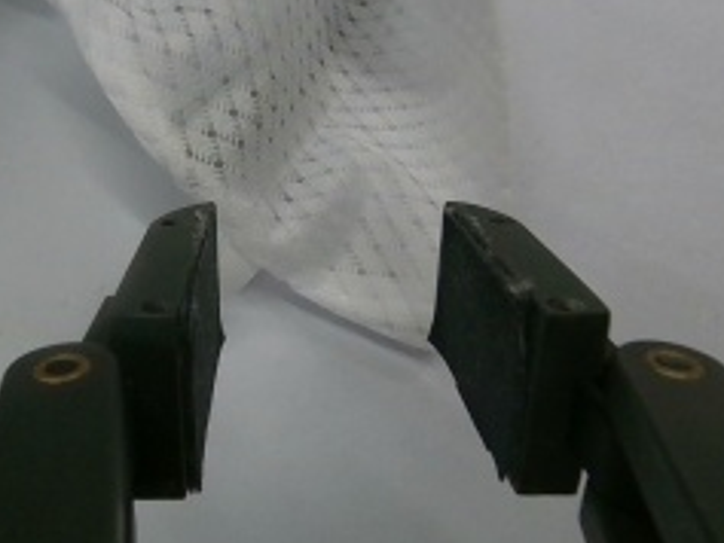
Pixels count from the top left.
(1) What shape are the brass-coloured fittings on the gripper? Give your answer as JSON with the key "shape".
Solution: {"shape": "round rings"}
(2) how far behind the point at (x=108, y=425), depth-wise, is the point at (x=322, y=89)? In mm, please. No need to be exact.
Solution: Looks like 109 mm.
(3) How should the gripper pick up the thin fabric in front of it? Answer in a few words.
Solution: Gently pinch a fold or edge.
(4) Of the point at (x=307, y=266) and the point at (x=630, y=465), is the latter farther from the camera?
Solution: no
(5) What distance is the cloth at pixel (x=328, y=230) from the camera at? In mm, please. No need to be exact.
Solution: The depth is 150 mm.
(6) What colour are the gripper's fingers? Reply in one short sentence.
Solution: The gripper's fingers are black.
